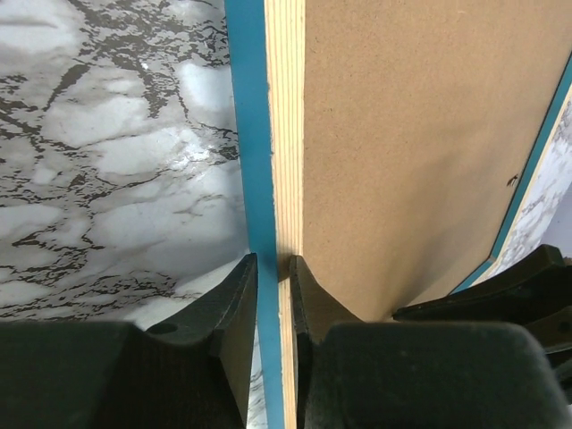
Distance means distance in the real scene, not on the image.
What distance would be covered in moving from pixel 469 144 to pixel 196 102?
0.719 ft

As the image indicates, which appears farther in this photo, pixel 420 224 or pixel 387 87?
pixel 420 224

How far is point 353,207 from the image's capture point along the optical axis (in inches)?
7.44

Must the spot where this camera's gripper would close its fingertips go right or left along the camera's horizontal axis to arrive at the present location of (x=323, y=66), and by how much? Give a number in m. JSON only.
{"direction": "right", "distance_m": 0.020}

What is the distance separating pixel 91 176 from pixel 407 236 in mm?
210

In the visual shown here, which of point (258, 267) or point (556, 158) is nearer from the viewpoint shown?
point (258, 267)

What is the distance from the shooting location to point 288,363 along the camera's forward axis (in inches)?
7.69

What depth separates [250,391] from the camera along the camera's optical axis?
214mm

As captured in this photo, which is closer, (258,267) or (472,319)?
(258,267)

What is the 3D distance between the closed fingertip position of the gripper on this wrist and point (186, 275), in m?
0.04

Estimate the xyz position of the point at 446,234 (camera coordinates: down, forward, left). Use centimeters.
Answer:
(1.4, 30.5, -13.8)

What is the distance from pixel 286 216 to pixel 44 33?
0.09m

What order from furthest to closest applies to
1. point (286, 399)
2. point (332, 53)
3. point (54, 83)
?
point (286, 399) > point (332, 53) > point (54, 83)

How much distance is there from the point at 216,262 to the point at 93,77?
0.272ft

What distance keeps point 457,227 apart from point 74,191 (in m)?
0.30

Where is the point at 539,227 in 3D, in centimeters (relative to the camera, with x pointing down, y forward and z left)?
(1.5, 61.6, -44.5)

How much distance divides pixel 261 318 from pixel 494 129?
0.780 feet

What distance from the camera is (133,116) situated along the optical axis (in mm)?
102

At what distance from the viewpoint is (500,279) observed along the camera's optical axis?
248 millimetres

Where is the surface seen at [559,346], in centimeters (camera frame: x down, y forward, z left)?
(7.1, 19.1, -15.0)

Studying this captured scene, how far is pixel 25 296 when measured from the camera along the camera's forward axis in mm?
105

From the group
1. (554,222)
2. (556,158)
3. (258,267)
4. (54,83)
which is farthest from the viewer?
(554,222)

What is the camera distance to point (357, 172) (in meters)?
0.18

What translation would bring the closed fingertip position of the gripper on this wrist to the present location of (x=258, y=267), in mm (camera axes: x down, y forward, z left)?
(3, 11, 7)

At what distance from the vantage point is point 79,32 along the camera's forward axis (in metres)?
0.09

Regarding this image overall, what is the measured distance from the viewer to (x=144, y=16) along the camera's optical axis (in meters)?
0.09

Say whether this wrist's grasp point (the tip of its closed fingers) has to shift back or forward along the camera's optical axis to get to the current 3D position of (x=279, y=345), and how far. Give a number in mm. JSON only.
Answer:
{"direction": "forward", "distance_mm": 36}
